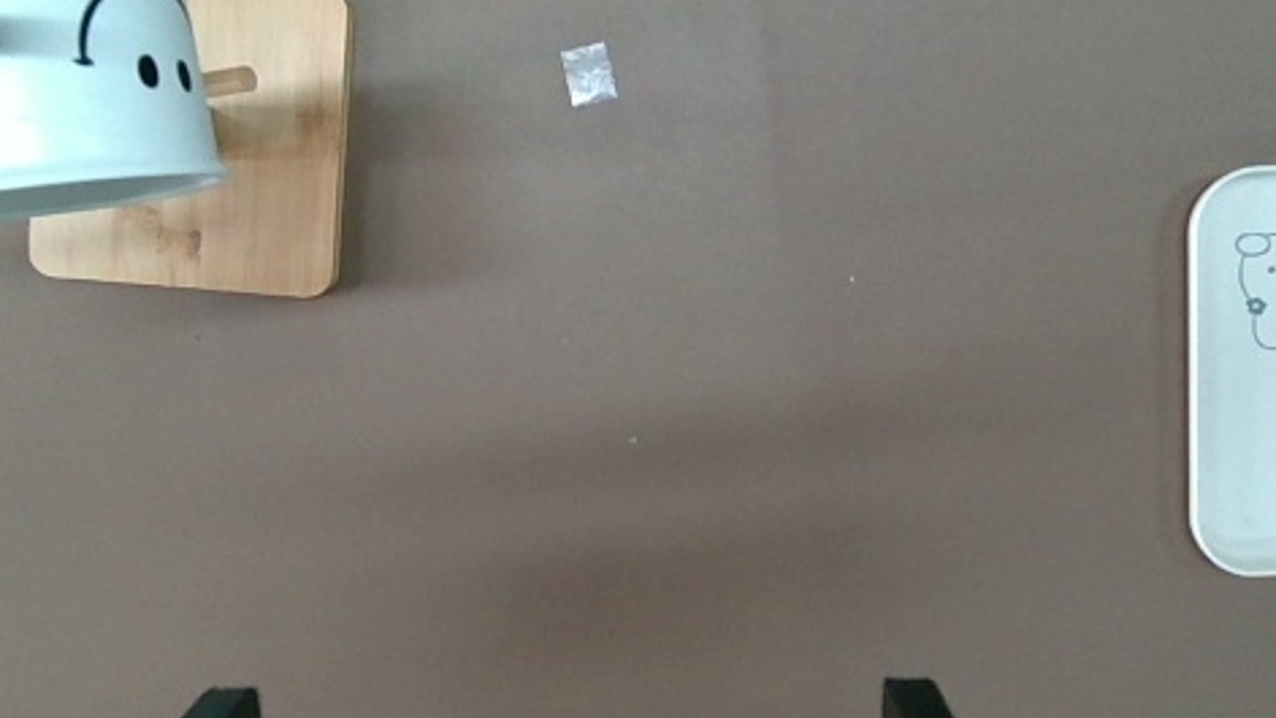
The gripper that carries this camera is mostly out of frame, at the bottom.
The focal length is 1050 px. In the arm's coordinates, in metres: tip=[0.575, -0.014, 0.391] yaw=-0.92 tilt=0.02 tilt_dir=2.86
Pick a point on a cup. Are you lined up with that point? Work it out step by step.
Cup: pixel (36, 79)
Going straight down, the gripper lands at: (639, 351)
Gap right in the picture ~ -0.146 m
Gap up in the picture ~ 0.114 m
Picture right, in the arm's axes = (cos(yaw), sin(yaw)) = (cos(-0.92), sin(-0.92)) = (0.606, -0.796)
Picture up, in the arm's axes = (-sin(yaw), cos(yaw)) = (0.796, 0.606)
Move = gap right * picture right + gap up * picture up = -0.146 * (0.606, -0.796) + 0.114 * (0.796, 0.606) = (0.002, 0.185) m
Goal = tip + move = (0.575, -0.014) + (0.002, 0.185) = (0.577, 0.171) m
Distance to move = sqrt(0.002**2 + 0.185**2) = 0.185 m
Lined up (within 0.02 m)? 0.185 >= 0.02, so no
